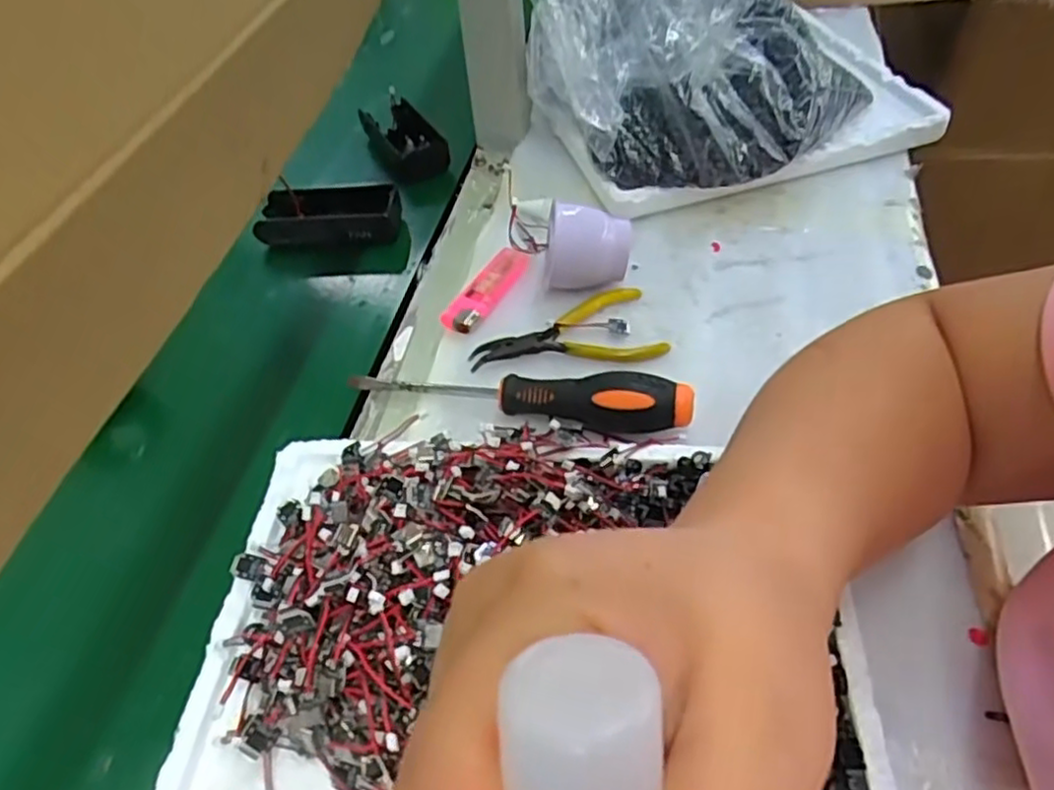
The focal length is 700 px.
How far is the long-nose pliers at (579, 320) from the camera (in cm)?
43.4
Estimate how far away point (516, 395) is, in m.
0.377
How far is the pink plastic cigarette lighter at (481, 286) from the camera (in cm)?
45.9
